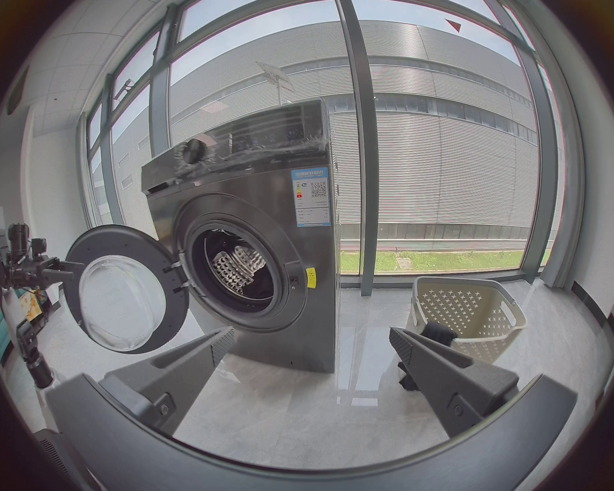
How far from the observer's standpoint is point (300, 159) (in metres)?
0.28

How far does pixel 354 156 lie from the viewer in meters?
0.82

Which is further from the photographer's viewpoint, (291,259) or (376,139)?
(376,139)

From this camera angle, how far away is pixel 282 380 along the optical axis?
54.4 centimetres

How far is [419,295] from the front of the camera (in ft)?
1.76

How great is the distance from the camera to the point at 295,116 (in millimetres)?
248

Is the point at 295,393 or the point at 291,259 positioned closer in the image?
the point at 291,259

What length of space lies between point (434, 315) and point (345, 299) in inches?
20.41

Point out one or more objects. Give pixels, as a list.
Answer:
- basket (470, 313)

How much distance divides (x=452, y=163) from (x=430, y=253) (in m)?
0.57

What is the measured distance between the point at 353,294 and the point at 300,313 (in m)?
0.65

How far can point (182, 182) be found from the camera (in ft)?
1.11

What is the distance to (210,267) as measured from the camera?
0.54 m

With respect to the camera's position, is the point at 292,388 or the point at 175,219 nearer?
the point at 175,219

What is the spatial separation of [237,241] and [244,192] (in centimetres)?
47.4

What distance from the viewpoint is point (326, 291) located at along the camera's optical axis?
1.250ft

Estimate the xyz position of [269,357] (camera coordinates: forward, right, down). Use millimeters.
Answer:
(571, -151, 444)

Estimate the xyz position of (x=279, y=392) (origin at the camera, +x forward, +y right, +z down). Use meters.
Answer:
(0.493, -0.107, 0.559)
